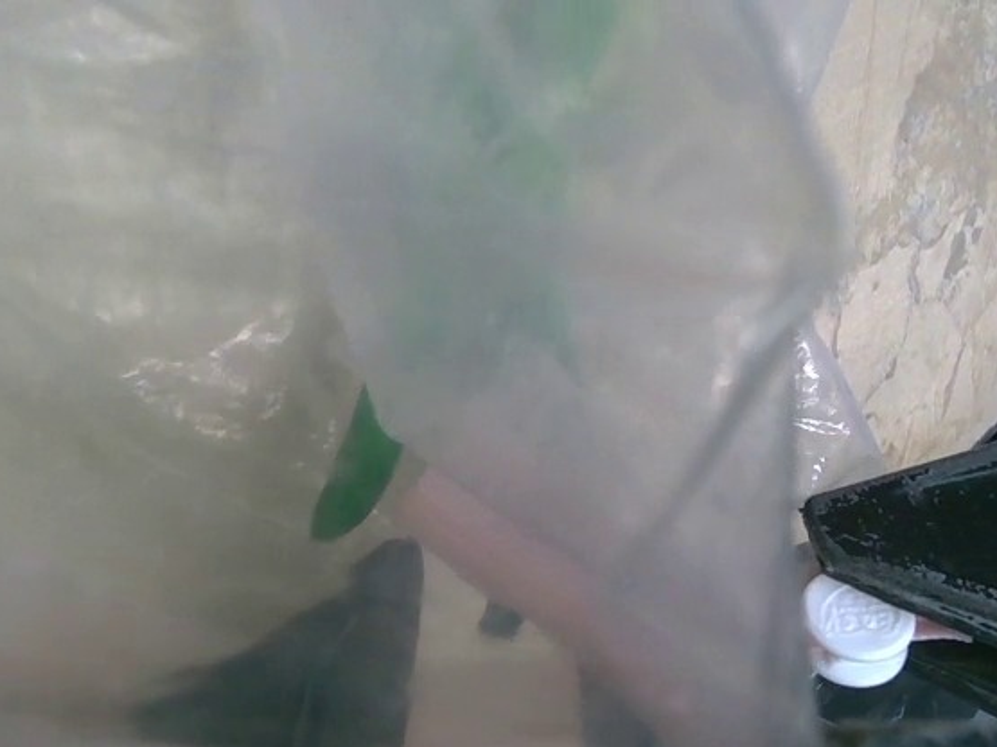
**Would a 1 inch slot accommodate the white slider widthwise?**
yes

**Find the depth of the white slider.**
4.3 inches

